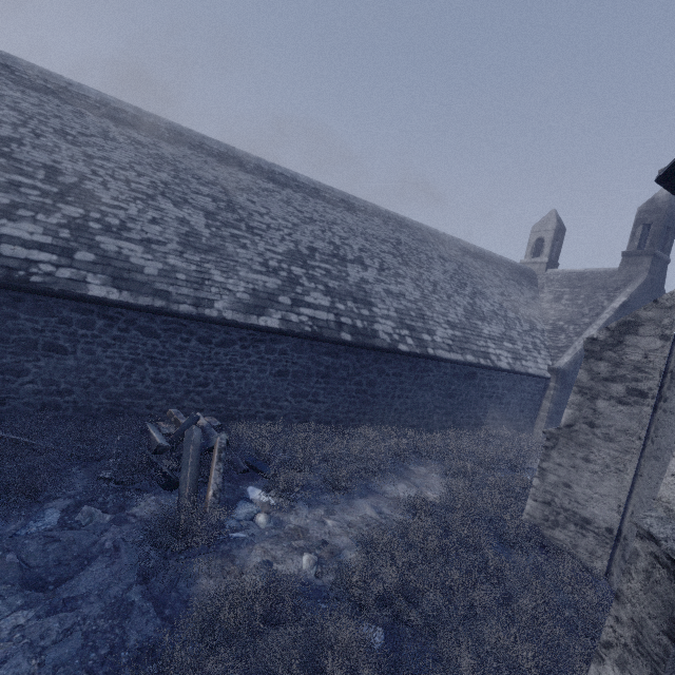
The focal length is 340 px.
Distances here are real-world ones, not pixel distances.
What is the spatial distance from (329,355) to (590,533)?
6525 millimetres

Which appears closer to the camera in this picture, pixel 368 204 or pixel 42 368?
pixel 42 368

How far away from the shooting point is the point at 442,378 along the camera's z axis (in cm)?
1145

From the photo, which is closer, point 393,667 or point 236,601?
point 393,667

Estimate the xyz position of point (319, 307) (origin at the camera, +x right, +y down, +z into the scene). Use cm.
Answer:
(-53, -86, 968)

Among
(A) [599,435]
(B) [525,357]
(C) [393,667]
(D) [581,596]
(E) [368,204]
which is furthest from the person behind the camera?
(E) [368,204]

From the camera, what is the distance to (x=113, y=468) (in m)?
5.41

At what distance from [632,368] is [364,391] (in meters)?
6.16

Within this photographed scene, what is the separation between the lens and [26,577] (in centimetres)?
367

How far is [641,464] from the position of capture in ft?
18.7

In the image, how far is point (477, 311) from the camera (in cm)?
1440

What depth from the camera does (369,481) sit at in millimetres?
7598

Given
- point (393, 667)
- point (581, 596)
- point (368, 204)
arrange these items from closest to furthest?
point (393, 667) < point (581, 596) < point (368, 204)

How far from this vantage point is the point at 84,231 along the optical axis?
24.7ft

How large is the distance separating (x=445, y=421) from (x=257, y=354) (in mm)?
7160

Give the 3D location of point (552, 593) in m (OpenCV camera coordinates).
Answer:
(3.14, 3.75, 4.95)

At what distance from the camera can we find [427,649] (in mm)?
3693

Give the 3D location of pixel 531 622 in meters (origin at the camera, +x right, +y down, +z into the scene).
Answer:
(2.35, 3.46, 4.09)

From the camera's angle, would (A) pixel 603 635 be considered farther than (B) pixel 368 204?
No

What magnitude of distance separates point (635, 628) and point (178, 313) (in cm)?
817

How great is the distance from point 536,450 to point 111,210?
14864 mm

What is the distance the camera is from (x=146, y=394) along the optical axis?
296 inches

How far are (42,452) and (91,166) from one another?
302 inches
